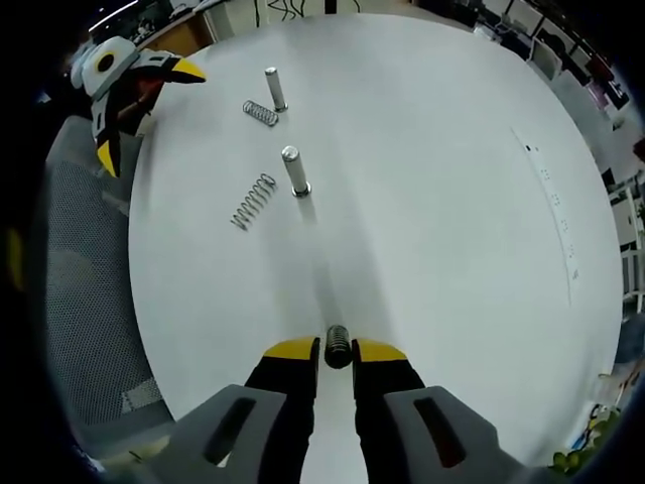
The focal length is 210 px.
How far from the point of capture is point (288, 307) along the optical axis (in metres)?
0.164

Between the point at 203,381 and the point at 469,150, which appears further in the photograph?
the point at 469,150

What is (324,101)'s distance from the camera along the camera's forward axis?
0.204m

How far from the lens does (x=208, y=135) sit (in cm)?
19.9

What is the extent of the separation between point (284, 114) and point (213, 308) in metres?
0.211

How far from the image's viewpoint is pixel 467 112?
0.205 meters

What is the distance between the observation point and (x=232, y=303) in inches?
6.47

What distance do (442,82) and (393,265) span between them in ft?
0.962

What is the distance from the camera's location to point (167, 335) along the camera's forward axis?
157 mm

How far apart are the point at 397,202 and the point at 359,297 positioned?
0.089 m

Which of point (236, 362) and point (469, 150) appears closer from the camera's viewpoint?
point (236, 362)

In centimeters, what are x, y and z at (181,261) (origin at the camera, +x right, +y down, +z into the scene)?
(-14.6, 1.5, 17.1)

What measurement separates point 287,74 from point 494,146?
0.293 meters

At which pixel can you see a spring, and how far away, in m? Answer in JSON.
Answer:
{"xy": [338, 346], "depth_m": 0.118}

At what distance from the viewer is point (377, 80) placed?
21.3cm

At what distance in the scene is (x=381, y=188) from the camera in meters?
0.182

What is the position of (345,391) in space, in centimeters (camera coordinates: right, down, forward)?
(1.2, 12.3, 14.9)
